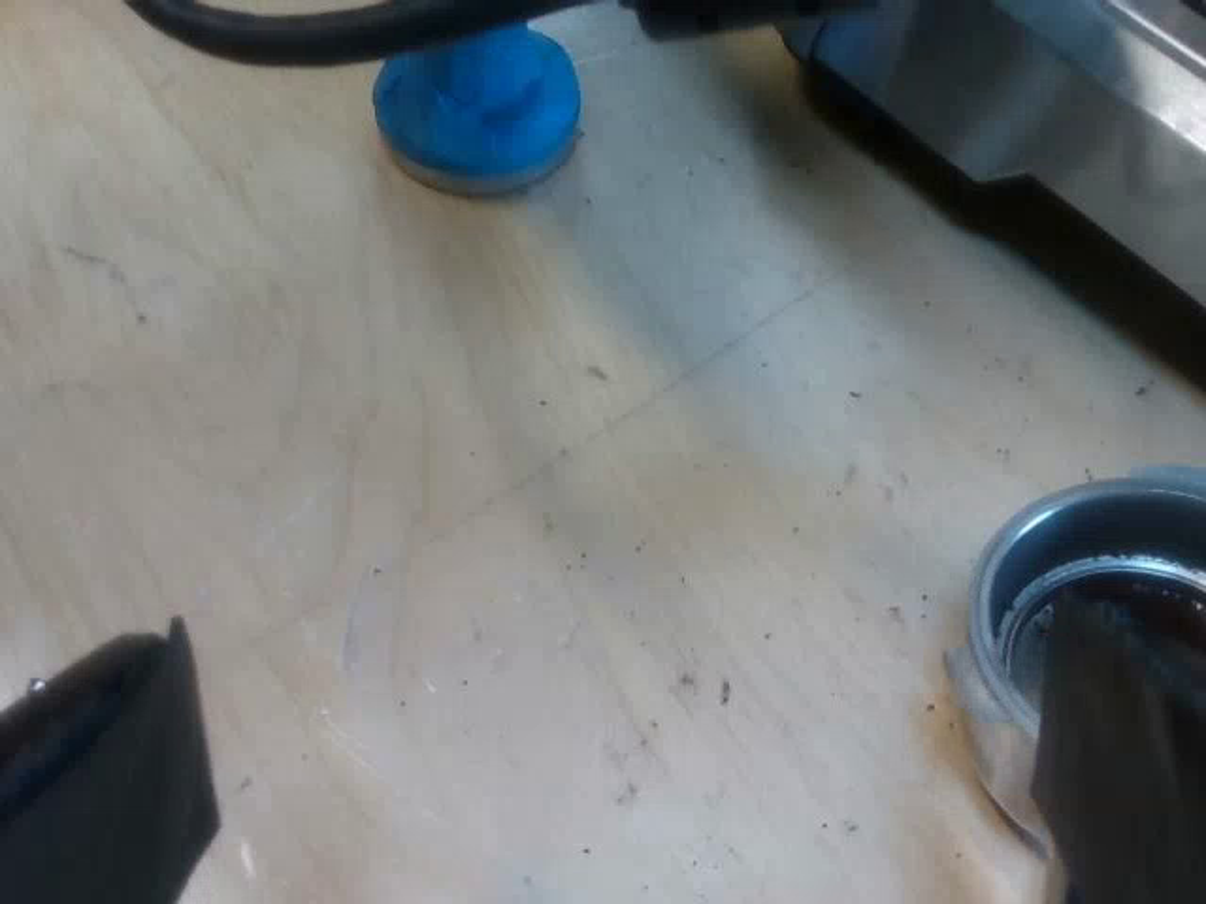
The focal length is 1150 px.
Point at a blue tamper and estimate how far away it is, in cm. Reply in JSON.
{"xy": [475, 102], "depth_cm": 27.0}
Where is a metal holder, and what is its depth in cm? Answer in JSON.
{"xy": [1054, 545], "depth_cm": 20.8}
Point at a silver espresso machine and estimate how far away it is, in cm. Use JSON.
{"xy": [1054, 93], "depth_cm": 24.1}
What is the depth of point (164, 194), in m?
0.28
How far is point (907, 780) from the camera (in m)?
0.21
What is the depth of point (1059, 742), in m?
0.10
